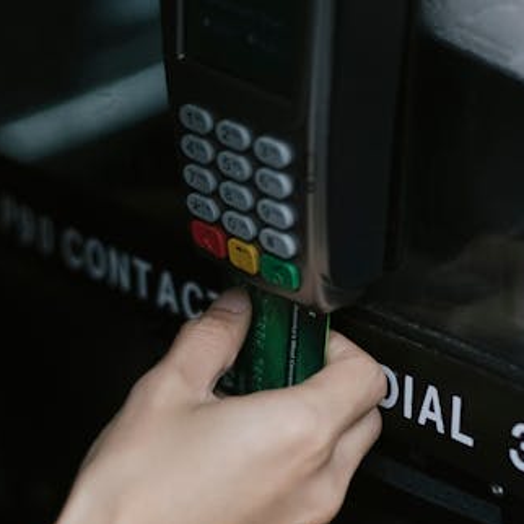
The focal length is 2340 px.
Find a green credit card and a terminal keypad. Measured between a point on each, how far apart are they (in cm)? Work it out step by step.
Green credit card: pixel (279, 345), depth ≈ 92.2 cm
Terminal keypad: pixel (241, 196), depth ≈ 87.4 cm
Difference across the image ≈ 5.7 cm
Depth difference = 92.2 - 87.4 = 4.8 cm
Total distance = √(difference across the image² + depth difference²) = √(5.7² + 4.8²) = 7.5 cm
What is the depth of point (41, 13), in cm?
104.7
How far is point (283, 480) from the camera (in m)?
0.888
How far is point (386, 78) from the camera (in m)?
0.831
